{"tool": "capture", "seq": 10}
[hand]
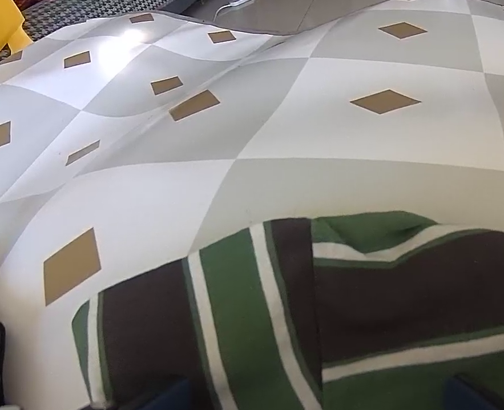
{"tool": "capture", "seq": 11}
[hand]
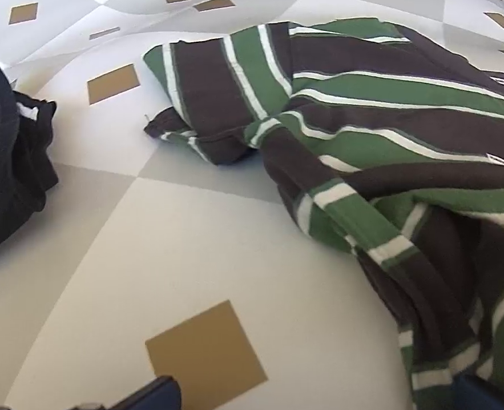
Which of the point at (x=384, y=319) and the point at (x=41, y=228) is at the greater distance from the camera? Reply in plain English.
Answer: The point at (x=41, y=228) is the more distant one.
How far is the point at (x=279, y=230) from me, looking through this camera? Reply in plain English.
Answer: Depth: 215 mm.
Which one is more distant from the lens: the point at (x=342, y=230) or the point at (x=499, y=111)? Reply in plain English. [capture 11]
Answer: Probably the point at (x=499, y=111).
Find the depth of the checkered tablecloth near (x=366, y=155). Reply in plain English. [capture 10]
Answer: Roughly 252 mm.
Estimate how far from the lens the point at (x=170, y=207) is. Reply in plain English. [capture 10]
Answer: Its depth is about 265 mm.
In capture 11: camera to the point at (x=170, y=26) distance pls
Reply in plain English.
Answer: I'd say 405 mm.
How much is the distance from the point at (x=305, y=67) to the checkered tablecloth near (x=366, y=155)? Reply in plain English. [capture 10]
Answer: Somewhere around 179 mm.
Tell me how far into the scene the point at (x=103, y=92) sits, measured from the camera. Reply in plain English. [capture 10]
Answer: I'd say 585 mm.
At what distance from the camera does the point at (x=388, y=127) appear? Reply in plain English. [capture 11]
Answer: I'd estimate 250 mm.
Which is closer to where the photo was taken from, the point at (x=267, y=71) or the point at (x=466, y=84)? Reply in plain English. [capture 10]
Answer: The point at (x=466, y=84) is the nearer one.
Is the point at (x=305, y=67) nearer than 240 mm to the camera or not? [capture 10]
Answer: No.
